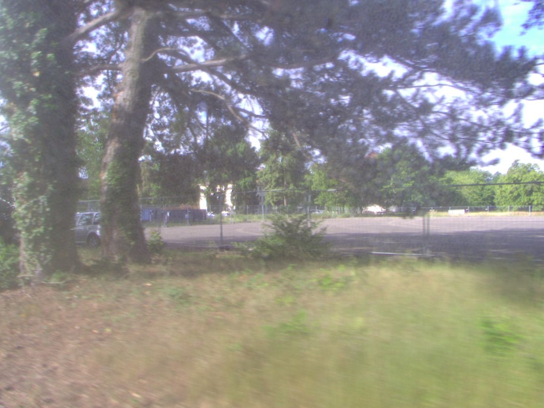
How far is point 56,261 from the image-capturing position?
6.32m

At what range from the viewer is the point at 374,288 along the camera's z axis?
6002 millimetres

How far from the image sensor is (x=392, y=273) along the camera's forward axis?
758cm

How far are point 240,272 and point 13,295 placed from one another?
3.56 metres

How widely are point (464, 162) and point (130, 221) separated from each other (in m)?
7.14

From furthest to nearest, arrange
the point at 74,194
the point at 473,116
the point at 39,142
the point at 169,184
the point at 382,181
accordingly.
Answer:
the point at 169,184, the point at 382,181, the point at 473,116, the point at 74,194, the point at 39,142

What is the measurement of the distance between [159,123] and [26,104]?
11748 mm

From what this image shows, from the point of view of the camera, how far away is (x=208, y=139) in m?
14.8

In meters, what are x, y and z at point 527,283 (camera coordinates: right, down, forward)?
(3.86, 1.16, 6.62)

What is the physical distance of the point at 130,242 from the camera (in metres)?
8.47

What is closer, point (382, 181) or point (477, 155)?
point (477, 155)

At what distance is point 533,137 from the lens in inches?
321

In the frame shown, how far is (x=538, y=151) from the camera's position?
8462mm

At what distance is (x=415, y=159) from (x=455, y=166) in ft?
5.07

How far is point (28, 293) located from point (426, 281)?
18.6 ft

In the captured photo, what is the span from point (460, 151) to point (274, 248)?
5007 mm

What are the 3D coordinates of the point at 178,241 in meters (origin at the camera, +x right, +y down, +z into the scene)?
(-4.37, 1.70, 19.67)

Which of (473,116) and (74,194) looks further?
(473,116)

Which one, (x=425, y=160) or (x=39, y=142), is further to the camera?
(x=425, y=160)

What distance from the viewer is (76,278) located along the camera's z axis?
6.26 metres

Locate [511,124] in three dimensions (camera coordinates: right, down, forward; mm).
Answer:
(4406, -1400, 8098)

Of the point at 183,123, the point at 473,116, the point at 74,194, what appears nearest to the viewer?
the point at 74,194

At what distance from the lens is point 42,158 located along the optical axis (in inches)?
244
